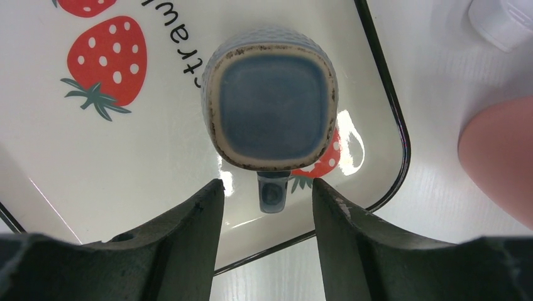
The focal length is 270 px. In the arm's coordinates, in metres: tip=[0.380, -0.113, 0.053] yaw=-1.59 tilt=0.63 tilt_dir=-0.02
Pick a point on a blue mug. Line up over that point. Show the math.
Blue mug: at (271, 87)
Going straight down, the gripper lands at: (267, 185)
Offset right in the picture ≈ 0.002 m
Offset up in the picture ≈ 0.053 m
Picture right, in the arm's axes = (cos(yaw), sin(yaw)) = (cos(-1.59), sin(-1.59)) = (-0.019, -1.000)
Picture up, in the arm's axes = (-sin(yaw), cos(yaw)) = (1.000, -0.019)
Move = offset right * picture right + offset up * picture up = 0.002 * (-0.019, -1.000) + 0.053 * (1.000, -0.019) = (0.053, -0.003) m
Goal = tip + move = (0.380, -0.113) + (0.053, -0.003) = (0.433, -0.116) m
Length of the move = sqrt(0.053^2 + (-0.003)^2) = 0.053 m
Lined up already (within 0.02 m)? 0.053 >= 0.02, so no
